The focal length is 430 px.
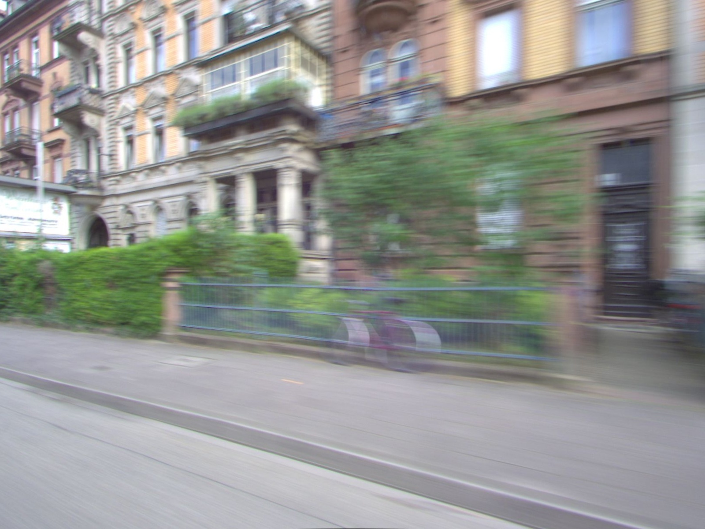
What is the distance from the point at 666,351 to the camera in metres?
7.00

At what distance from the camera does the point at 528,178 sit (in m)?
5.57

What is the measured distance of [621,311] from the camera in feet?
32.9

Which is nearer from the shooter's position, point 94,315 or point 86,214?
point 94,315

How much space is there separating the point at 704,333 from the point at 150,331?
9912mm

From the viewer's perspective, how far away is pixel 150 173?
757 inches

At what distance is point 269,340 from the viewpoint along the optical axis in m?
7.57

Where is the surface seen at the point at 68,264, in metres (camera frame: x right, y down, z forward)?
(-7.08, 0.00, 10.74)

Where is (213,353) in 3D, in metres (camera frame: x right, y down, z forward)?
(-2.47, 1.52, 7.64)

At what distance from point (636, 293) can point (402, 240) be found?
22.3 ft

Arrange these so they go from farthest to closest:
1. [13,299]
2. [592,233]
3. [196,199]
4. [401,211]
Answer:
[196,199]
[13,299]
[592,233]
[401,211]

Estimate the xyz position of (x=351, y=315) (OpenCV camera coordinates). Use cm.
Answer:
(-1, 76, 669)

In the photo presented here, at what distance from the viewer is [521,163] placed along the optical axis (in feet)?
17.9

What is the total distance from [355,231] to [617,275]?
6.59 m

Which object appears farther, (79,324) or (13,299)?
(13,299)

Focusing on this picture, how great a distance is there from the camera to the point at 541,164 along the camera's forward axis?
5731 millimetres

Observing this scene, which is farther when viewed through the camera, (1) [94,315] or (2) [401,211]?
(1) [94,315]

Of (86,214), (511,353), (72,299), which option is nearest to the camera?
(511,353)

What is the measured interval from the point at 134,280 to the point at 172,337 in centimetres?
166

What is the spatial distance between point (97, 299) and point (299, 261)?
5.00m

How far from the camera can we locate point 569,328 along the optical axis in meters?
4.97

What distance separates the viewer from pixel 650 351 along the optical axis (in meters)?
7.02

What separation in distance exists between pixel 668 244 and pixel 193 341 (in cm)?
1020
